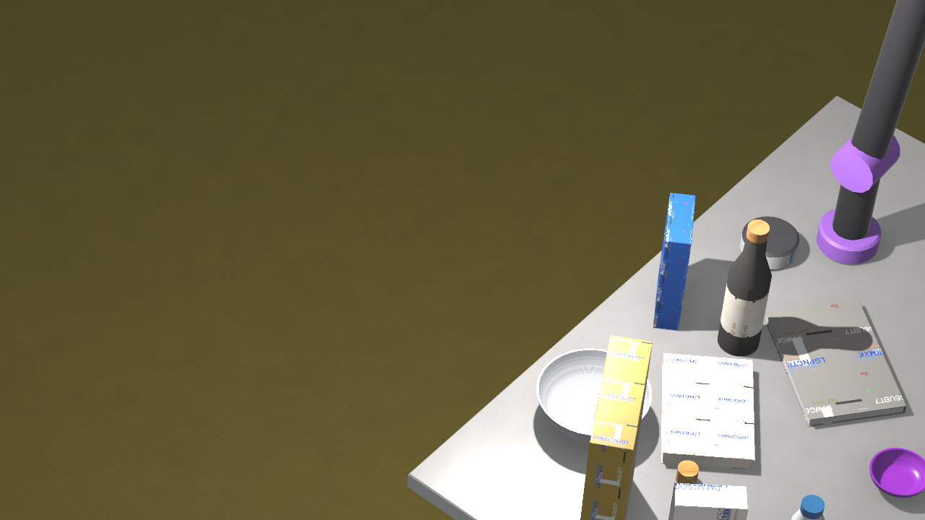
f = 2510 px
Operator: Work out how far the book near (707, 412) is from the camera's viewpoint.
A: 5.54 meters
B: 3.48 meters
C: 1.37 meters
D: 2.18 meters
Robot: B: 3.48 meters
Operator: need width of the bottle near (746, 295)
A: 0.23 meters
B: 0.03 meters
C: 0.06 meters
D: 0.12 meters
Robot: C: 0.06 meters
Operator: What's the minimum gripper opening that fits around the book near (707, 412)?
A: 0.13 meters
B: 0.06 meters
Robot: A: 0.13 meters
